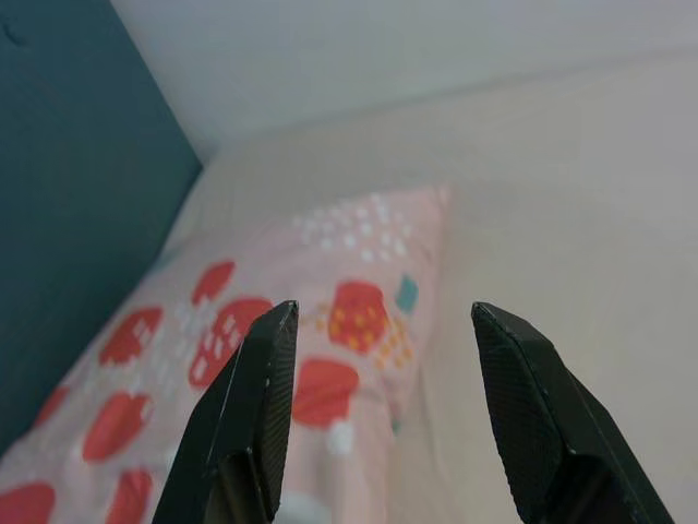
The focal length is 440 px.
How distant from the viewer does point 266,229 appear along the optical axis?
50.0 cm

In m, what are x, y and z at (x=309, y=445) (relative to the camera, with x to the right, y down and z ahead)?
(-0.034, 0.136, 0.316)

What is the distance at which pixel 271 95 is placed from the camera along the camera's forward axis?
83.7cm

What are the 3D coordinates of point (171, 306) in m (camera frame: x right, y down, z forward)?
(-0.186, 0.050, 0.443)

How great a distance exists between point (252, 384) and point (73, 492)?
346mm

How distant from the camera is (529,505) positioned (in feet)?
0.27

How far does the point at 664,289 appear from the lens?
0.43 meters

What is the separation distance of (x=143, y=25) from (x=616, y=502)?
3.023ft

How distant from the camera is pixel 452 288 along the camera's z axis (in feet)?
1.62

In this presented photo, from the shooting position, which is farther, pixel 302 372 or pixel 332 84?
pixel 332 84

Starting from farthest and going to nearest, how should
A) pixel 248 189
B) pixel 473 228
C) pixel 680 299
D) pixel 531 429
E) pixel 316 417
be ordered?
pixel 248 189 > pixel 473 228 > pixel 680 299 > pixel 316 417 > pixel 531 429

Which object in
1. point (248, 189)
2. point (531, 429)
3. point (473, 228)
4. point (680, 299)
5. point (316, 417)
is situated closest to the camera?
point (531, 429)

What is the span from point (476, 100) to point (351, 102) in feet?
0.76

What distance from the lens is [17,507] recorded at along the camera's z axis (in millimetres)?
330

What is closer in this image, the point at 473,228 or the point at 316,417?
the point at 316,417

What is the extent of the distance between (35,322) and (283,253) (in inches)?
11.36

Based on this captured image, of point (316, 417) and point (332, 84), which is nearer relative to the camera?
point (316, 417)

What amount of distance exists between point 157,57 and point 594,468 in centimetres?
91.8

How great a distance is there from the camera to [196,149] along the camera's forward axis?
0.91 metres

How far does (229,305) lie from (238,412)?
0.36m

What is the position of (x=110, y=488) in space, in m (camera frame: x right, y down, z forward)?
(-0.178, 0.168, 0.315)

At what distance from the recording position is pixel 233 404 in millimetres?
76

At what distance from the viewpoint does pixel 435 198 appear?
21.16 inches
